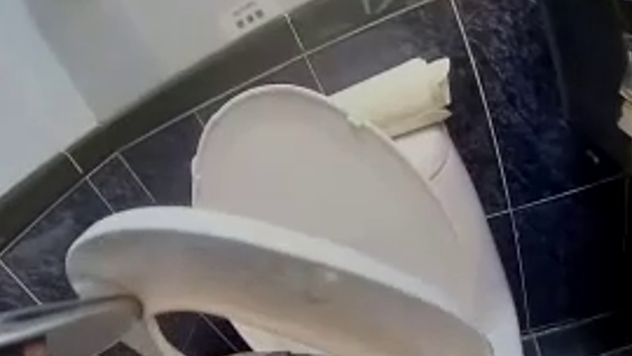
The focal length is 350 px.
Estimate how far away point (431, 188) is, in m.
0.352
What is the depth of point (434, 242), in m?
0.378
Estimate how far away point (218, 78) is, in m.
0.578
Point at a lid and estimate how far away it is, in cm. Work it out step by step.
Pixel: (282, 158)
Endpoints: (205, 129), (453, 226)
Apparent size = sqrt((453 - 205)**2 + (226 - 129)**2) = 266 px
Real size ~ 30.8 cm
Depth = focal length * real size / apparent size = 350 * 30.8 / 266 = 40.5 cm
